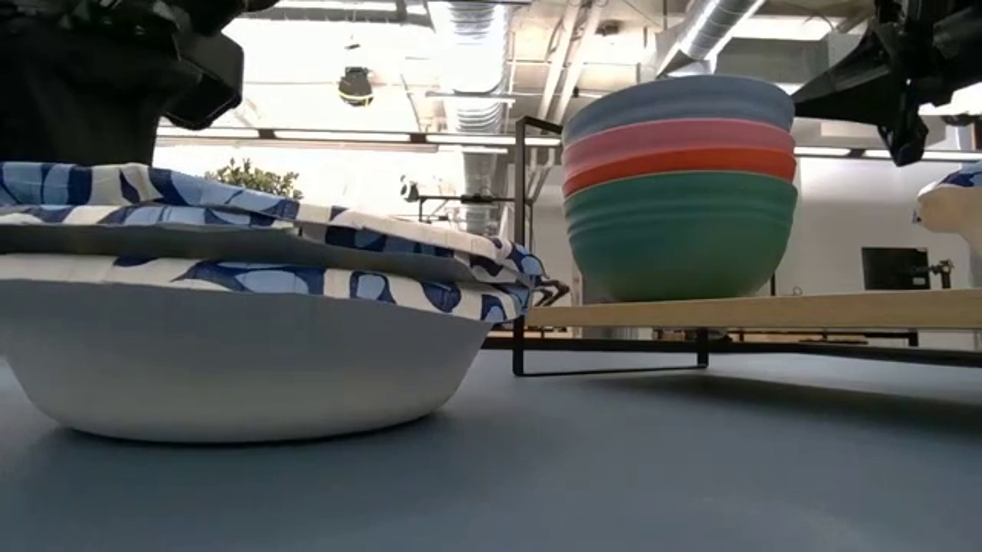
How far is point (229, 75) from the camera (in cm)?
24.9
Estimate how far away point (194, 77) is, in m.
0.246
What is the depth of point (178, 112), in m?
0.265
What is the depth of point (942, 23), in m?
0.330
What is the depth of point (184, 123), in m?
0.270
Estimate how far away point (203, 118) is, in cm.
27.2
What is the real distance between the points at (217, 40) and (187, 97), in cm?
3.3
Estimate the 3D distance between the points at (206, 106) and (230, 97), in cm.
1.6
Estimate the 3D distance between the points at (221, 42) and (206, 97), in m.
0.029
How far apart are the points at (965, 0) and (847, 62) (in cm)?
7.9
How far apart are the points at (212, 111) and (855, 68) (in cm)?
45.8
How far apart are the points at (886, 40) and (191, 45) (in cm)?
45.2
